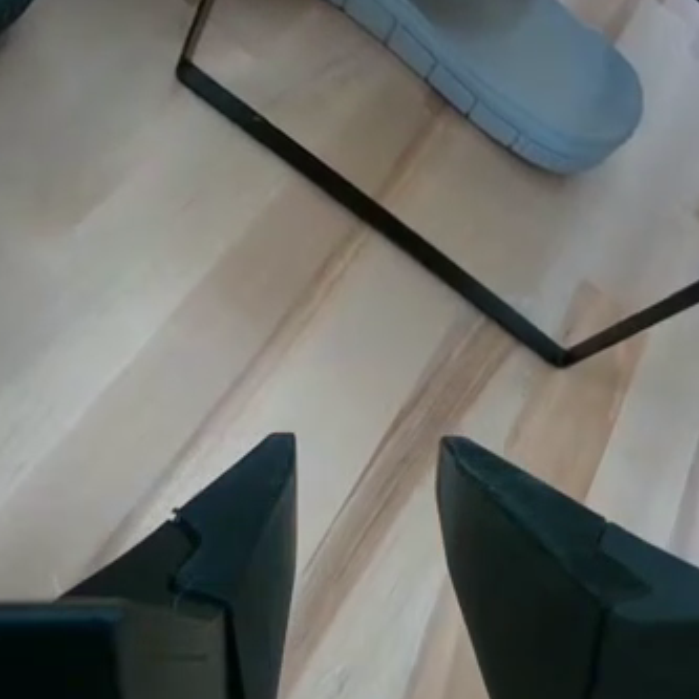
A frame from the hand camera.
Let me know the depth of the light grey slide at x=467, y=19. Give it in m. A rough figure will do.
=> 0.29 m, roughly.
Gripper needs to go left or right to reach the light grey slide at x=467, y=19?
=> My answer: right.
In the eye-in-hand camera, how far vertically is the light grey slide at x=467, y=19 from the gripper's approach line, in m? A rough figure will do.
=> Offset is 0.09 m up.
